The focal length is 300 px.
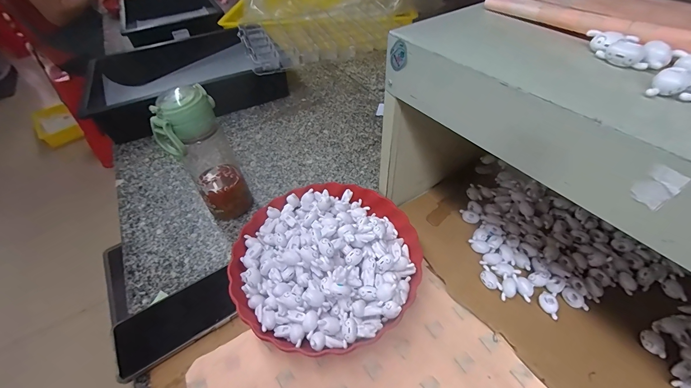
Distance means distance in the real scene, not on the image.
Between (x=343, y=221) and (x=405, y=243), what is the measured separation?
9.1 centimetres

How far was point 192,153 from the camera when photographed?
617mm

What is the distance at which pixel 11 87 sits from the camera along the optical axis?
190.4 centimetres

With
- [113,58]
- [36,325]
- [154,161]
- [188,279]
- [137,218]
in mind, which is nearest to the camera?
[188,279]

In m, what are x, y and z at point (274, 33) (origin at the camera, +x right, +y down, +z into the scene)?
(-0.177, -0.401, 0.759)

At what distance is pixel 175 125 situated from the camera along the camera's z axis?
1.195 ft

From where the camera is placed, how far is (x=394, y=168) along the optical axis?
41.3 cm

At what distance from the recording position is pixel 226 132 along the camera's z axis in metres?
0.680

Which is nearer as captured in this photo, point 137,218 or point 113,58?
point 137,218

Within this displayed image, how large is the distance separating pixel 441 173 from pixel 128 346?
0.503m

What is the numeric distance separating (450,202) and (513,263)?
0.127 m

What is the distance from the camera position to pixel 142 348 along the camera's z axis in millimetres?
357

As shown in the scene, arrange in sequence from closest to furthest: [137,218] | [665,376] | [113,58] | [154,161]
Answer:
[665,376]
[137,218]
[154,161]
[113,58]

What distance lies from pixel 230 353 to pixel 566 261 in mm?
436

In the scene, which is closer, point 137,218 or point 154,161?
point 137,218

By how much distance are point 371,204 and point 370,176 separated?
113 millimetres

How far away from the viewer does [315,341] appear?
1.051 feet

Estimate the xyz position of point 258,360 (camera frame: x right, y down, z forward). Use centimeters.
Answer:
(-10.2, 19.5, 35.6)

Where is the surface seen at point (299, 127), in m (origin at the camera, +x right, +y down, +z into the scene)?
(-0.103, -0.149, 0.681)

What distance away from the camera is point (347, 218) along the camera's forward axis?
417mm

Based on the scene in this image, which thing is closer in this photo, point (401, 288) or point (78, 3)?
point (401, 288)

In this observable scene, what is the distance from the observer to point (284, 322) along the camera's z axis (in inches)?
13.82

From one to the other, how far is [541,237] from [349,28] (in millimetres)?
656
